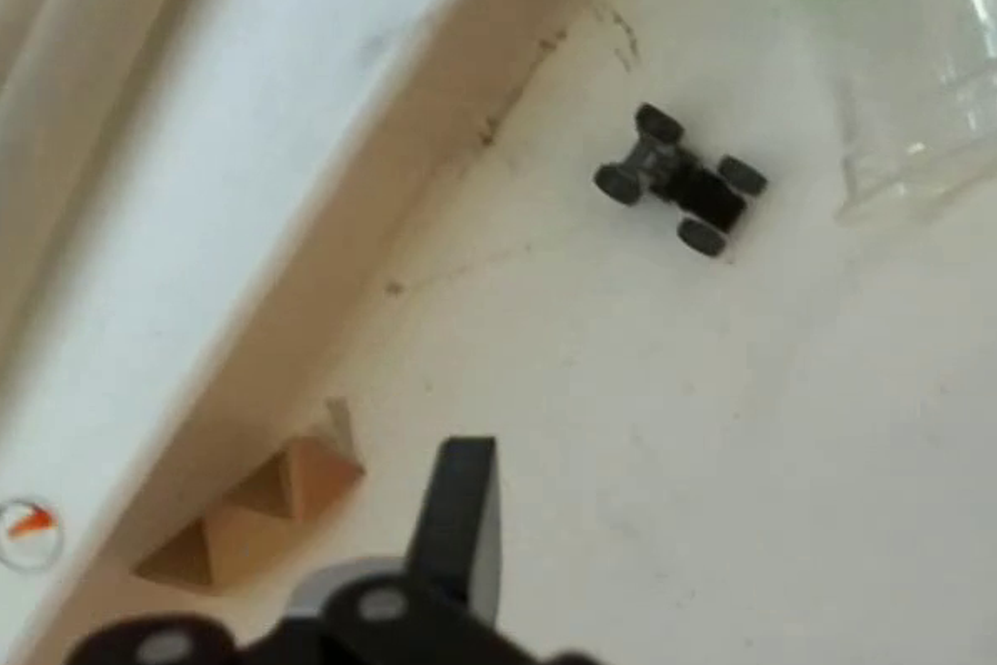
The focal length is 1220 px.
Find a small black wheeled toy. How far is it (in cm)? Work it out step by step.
Position in the image: (658, 171)
Opposite edges: (631, 150), (738, 218)
Span in pixels = √((738 − 631)² + (218 − 150)²) = 127 px
Actual span ≈ 3.2 cm
Distance = focal length × actual span ÷ span in pixels = 1220 × 3.2 ÷ 127 = 30.7 cm
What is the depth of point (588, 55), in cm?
32.2
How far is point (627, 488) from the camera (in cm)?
34.1
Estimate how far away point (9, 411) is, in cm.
28.2
